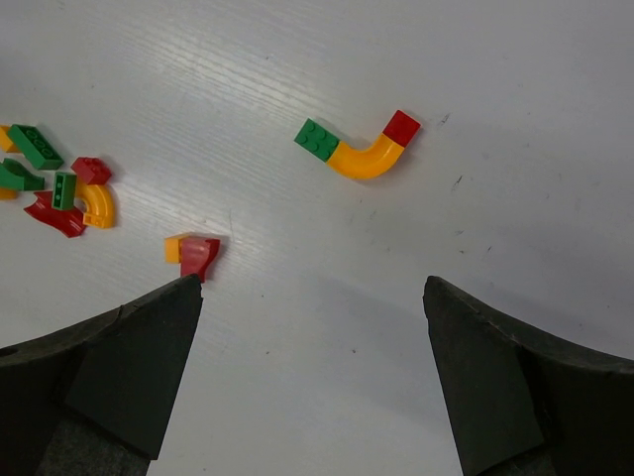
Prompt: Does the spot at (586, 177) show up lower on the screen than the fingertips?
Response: no

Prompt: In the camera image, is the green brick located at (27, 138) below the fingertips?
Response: no

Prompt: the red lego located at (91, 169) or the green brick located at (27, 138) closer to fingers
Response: the red lego

